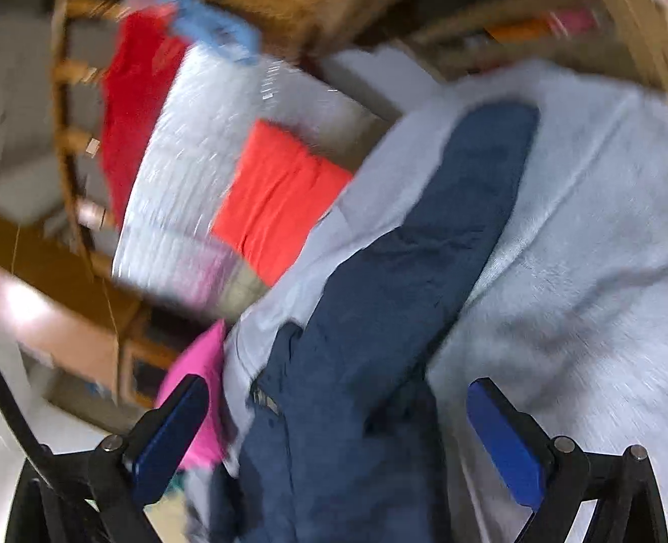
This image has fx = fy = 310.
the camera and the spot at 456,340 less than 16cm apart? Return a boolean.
false
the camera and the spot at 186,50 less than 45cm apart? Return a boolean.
false
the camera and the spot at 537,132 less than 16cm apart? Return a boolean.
false
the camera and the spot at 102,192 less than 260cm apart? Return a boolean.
true
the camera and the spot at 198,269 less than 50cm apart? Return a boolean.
false
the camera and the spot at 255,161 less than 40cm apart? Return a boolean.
false
